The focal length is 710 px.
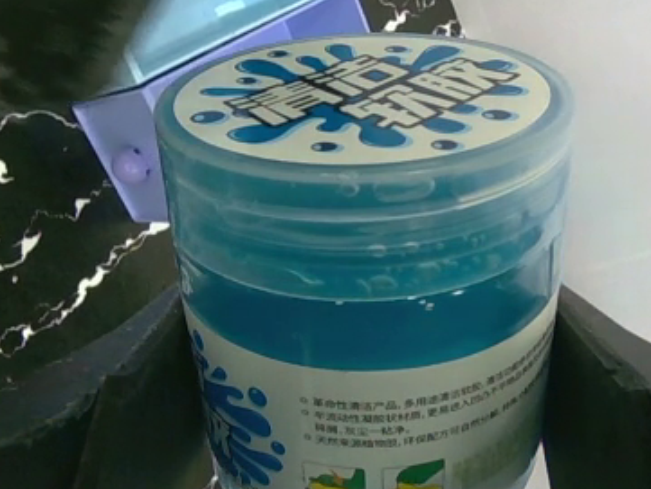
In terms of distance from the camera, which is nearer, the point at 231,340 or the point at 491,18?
the point at 231,340

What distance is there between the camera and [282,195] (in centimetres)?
8.4

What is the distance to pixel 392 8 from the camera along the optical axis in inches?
22.11

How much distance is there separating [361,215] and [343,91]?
28 mm

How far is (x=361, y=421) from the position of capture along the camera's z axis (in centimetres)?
9.9

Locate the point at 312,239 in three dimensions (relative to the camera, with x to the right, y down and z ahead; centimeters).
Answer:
(-0.1, -0.1, 8.5)

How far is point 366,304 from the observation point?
8.9 cm

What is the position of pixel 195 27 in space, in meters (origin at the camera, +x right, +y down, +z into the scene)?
(-0.080, -0.134, 0.435)

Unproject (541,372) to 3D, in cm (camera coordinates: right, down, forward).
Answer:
(3.5, 2.0, 11.2)

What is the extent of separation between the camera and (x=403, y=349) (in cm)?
9.3

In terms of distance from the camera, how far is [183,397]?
0.375ft

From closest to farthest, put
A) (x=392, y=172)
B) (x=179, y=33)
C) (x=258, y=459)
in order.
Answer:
(x=392, y=172)
(x=258, y=459)
(x=179, y=33)

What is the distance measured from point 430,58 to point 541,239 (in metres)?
0.04

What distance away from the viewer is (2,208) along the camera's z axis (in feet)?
1.21

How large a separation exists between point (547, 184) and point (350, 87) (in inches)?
1.27

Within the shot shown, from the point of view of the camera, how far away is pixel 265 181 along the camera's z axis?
84 millimetres

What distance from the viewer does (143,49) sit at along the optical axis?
412 mm

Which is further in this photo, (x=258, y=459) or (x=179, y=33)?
(x=179, y=33)

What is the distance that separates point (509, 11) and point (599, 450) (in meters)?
0.55

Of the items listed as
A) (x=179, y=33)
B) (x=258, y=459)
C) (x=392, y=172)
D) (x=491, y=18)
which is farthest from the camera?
(x=491, y=18)

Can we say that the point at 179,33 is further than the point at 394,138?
Yes

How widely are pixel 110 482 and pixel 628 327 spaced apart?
0.69 meters

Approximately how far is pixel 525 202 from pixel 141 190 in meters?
0.33
